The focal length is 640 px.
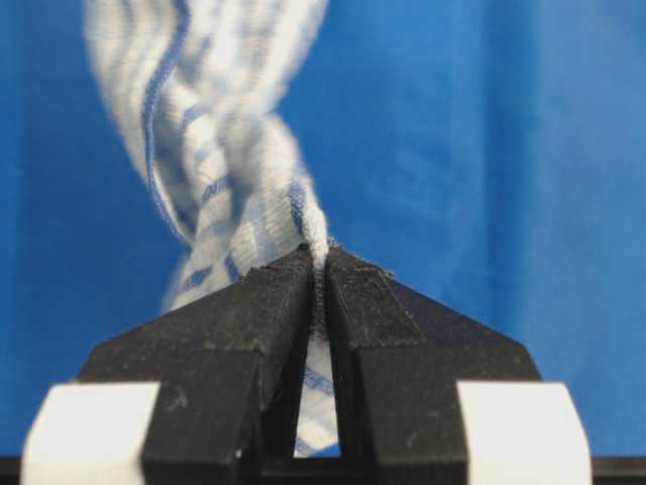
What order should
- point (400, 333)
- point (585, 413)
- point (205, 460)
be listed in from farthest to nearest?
point (585, 413) > point (400, 333) > point (205, 460)

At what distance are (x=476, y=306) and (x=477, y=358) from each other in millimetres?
238

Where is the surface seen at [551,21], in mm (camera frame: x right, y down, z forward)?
(129, -116, 345)

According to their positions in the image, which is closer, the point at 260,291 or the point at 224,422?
the point at 224,422

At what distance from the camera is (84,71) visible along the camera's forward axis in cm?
33.3

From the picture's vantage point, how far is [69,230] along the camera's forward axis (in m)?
0.318

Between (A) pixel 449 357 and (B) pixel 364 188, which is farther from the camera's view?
(B) pixel 364 188

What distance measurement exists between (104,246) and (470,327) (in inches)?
9.88

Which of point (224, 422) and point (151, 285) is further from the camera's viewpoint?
point (151, 285)

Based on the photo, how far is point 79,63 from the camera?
333 millimetres

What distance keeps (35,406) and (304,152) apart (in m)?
0.179

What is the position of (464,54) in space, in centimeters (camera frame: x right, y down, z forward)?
(8.1, -9.7, 34.1)

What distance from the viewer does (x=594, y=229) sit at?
328 millimetres

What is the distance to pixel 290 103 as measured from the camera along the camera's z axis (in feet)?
1.096

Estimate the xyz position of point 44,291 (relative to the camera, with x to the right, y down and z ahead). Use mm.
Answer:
(-130, 26, 312)

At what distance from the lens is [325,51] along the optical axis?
1.111ft

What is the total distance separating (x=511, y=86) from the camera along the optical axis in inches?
13.37

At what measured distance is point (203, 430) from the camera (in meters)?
0.077

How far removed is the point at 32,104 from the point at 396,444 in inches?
12.12

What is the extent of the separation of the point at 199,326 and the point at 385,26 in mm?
276

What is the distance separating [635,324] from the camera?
321 millimetres

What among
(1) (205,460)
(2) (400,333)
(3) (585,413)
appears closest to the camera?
(1) (205,460)

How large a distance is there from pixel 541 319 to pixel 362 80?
15.2cm
